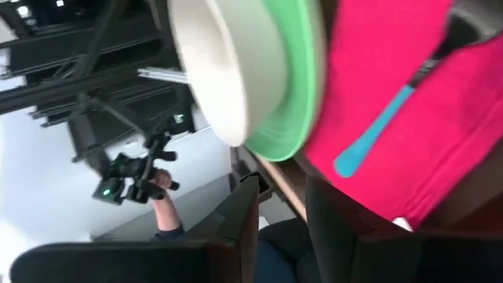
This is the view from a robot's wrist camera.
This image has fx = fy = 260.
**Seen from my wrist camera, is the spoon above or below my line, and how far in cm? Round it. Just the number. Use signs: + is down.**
-7

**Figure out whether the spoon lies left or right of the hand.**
right

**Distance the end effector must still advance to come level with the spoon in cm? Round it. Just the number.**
3

